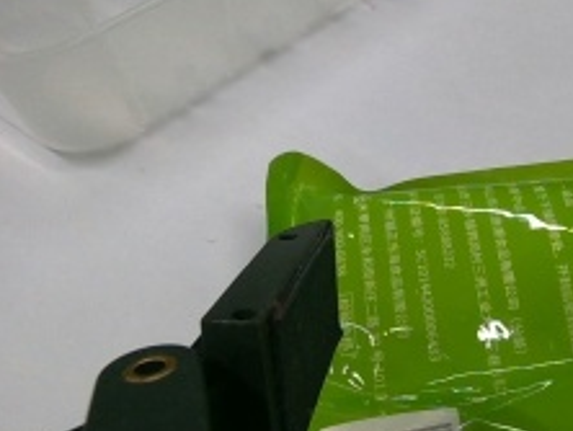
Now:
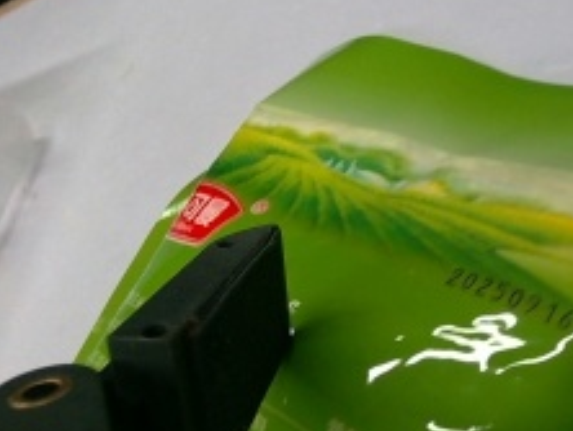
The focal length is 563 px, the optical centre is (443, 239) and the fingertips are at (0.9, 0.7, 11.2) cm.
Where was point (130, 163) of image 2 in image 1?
[475, 44]
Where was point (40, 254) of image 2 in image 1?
[368, 47]
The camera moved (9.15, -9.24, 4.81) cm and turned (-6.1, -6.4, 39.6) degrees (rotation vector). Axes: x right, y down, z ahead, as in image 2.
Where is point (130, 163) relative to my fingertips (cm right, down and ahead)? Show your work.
Match in image 1: (475, 44)
Lens distortion: small
Corrected for the turn = (475, 44) rotated by (6.1, 6.4, -39.6) degrees = (378, -17)
Parallax in x = 378 - 130 = 248 px
Pixels from centre = 378 - 443 = -65 px
Depth = (focal length * move right - pixels from centre * move ahead) / parallax = (563 * 9.15 - (-65) * 4.81) / 248 = (5151.45 - (-312.65)) / 248 = 5464.1 / 248 = 22.0 cm
Right of the camera = (x - centre x) * depth / focal length = (130 - 443) * 22.0 / 563 = -12.2 cm
Down from the camera = (y - centre y) * depth / focal length = (163 - 239) * 22.0 / 563 = -3.0 cm
Offset = (right, down, depth) - fingertips = (-12.2, -3.0, 22.0) - (0.9, 0.7, 11.2) = (-13.1, -3.7, 10.8) cm
Between the fingers? no
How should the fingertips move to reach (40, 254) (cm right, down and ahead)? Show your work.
Match in image 1: (368, 47)
Lens distortion: small
Corrected for the turn = (368, 47) rotated by (6.1, 6.4, -39.6) degrees = (299, 61)
Parallax in x = 299 - 40 = 259 px
Pixels from centre = 299 - 443 = -144 px
Depth = (focal length * move right - pixels from centre * move ahead) / parallax = (563 * 9.15 - (-144) * 4.81) / 259 = (5151.45 - (-692.64)) / 259 = 5844.09 / 259 = 22.6 cm
Right of the camera ~ -16.4 cm
Down from the camera ~ 0.6 cm
Offset = (right, down, depth) - fingertips = (-16.4, 0.6, 22.6) - (0.9, 0.7, 11.2) = (-17.3, -0.1, 11.4) cm
Between the fingers? no
